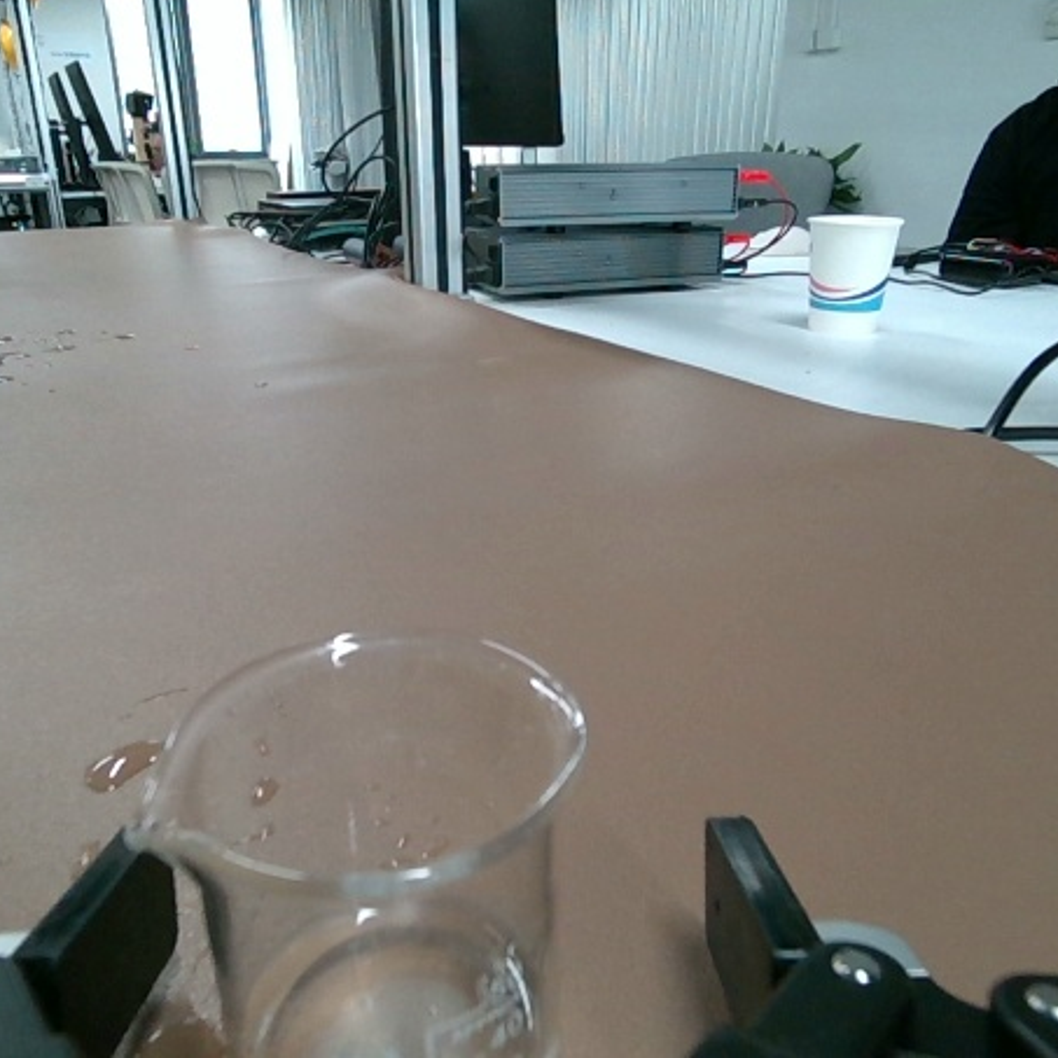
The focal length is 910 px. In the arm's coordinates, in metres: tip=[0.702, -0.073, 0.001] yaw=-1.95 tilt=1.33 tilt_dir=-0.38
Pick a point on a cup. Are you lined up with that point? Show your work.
Cup: pixel (353, 795)
Spot straight below the gripper: (444, 860)
Error right in the picture ≈ -0.018 m
Error up in the picture ≈ 0.012 m
Picture right, in the arm's axes = (cos(yaw), sin(yaw)) = (cos(-1.95), sin(-1.95)) = (-0.370, -0.929)
Picture up, in the arm's axes = (-sin(yaw), cos(yaw)) = (0.929, -0.370)
Move = error right * picture right + error up * picture up = -0.018 * (-0.370, -0.929) + 0.012 * (0.929, -0.370) = (0.018, 0.012) m
Target = tip + move = (0.702, -0.073) + (0.018, 0.012) = (0.720, -0.061) m
Distance to move = sqrt(0.018^2 + 0.012^2) = 0.022 m
Lined up (within 0.02 m)? 0.022 >= 0.02, so no
